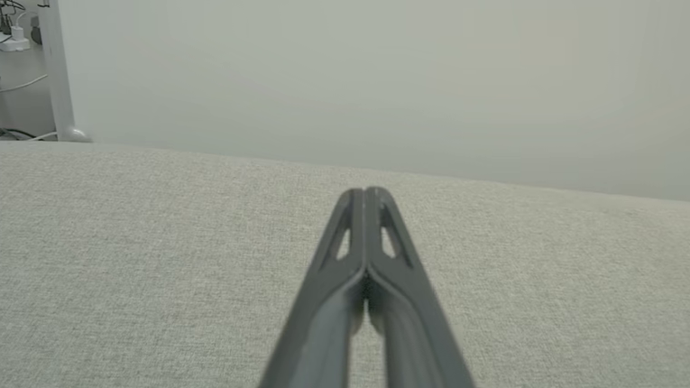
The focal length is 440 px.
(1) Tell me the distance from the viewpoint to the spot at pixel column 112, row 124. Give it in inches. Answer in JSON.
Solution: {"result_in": 26.6}
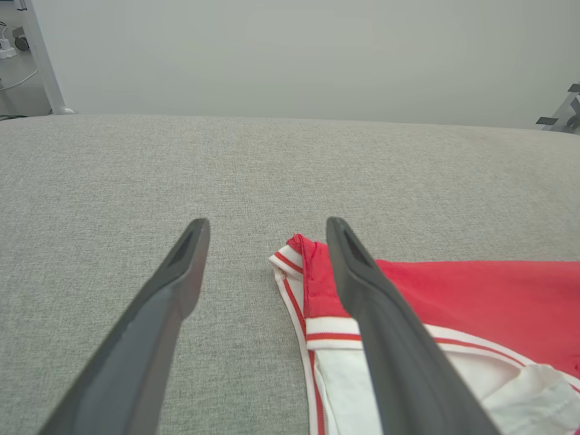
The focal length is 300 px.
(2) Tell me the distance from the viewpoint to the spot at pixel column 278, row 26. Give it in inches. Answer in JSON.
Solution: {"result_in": 20.7}
